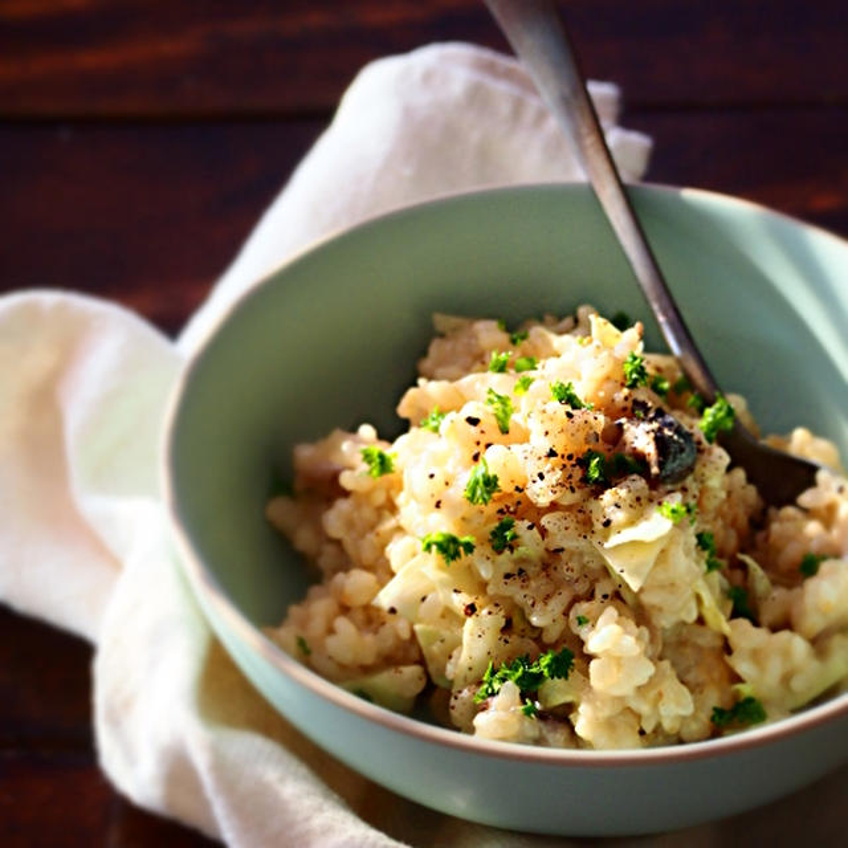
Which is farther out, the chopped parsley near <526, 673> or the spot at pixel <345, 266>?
the spot at pixel <345, 266>
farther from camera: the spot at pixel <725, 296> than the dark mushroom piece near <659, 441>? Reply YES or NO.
YES
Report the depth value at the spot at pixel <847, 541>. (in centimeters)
50.0 cm
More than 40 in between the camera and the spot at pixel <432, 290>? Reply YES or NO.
NO
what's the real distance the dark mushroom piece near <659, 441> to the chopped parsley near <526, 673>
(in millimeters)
55 mm
